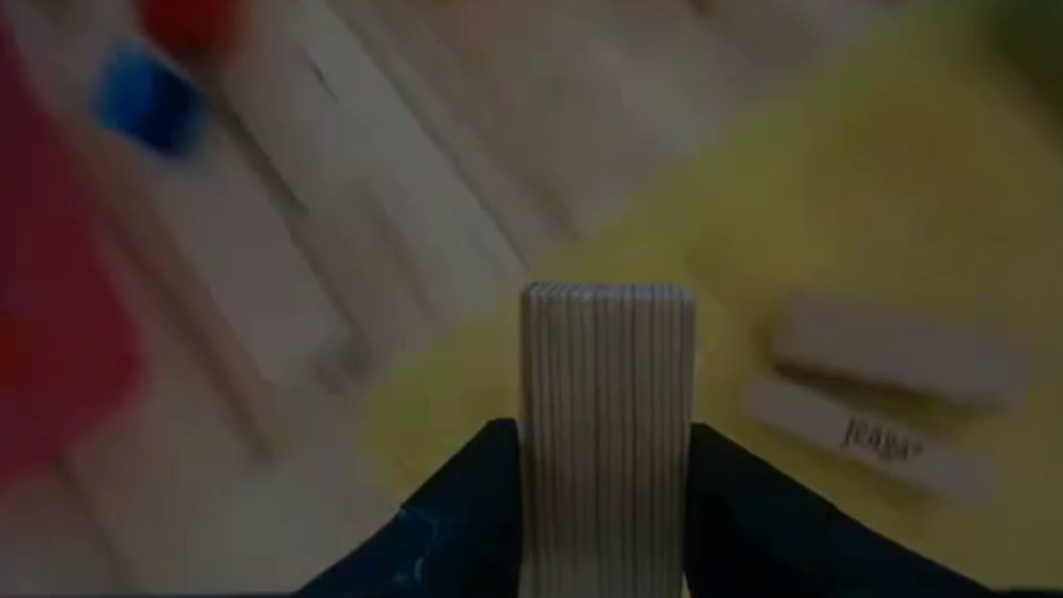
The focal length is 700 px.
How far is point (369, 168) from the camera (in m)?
0.283
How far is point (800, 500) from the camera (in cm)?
7.7
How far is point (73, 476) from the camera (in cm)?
29.2
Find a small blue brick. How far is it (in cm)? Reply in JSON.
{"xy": [151, 103], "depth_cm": 27.5}
